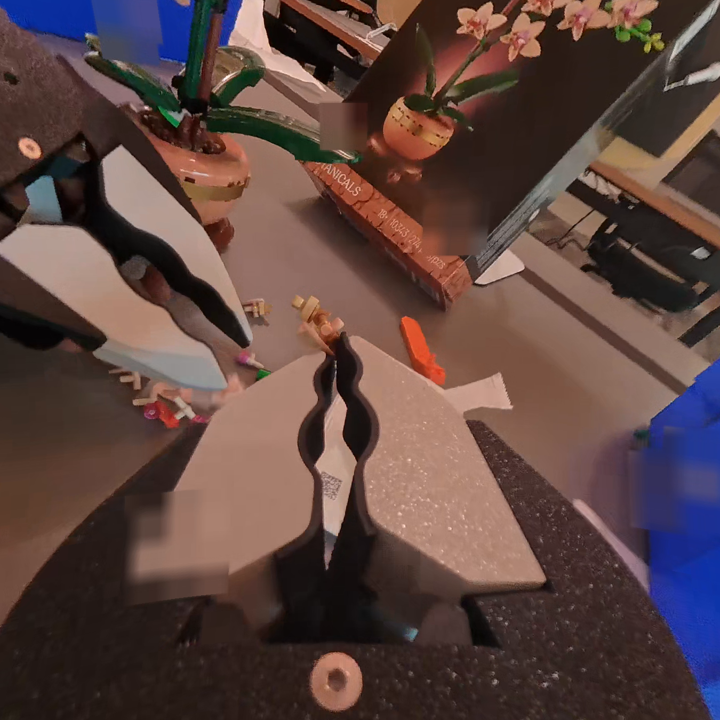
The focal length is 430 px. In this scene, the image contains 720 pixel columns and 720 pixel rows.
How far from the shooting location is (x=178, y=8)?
1.699 feet

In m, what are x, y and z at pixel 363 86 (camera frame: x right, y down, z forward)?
(0.002, -0.239, 0.393)

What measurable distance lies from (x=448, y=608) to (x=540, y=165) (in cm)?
34.4

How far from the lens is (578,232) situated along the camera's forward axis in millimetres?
3501

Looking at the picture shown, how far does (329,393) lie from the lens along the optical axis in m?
0.12

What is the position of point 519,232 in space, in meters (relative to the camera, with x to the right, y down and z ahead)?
(0.133, -0.105, 0.375)

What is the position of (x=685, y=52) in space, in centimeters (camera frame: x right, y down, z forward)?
(24.7, -23.3, 35.5)

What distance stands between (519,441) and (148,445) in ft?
0.77

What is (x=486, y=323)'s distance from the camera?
41.3 centimetres

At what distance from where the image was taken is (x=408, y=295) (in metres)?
0.39

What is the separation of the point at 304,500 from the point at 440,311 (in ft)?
1.10

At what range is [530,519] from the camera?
0.239ft

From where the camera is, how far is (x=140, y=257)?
0.640 ft

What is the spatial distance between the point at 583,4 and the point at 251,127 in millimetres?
278

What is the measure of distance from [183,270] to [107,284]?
0.03 m

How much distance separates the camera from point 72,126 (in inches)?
5.90

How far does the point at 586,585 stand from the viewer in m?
0.06
